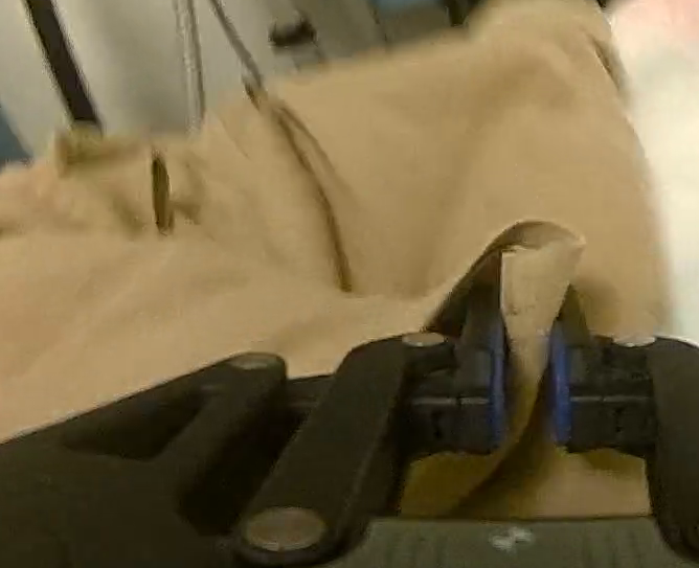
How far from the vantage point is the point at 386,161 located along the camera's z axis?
226 millimetres

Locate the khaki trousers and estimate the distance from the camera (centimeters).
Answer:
(294,205), 23.0 centimeters

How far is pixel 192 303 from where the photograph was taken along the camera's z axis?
0.614 ft

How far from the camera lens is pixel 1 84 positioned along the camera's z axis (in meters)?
1.622

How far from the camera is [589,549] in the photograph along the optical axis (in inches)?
2.32

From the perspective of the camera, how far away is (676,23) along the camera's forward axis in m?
0.296

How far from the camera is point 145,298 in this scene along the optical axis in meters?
0.193

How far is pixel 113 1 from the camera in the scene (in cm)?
148.4

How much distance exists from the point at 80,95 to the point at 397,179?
2.740 feet

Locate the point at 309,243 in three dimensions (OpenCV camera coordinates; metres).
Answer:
(-0.012, -0.011, 0.223)

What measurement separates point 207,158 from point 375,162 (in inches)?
2.43

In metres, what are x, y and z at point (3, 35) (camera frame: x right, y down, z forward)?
(-0.792, -0.500, 1.551)

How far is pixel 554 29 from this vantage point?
0.220m
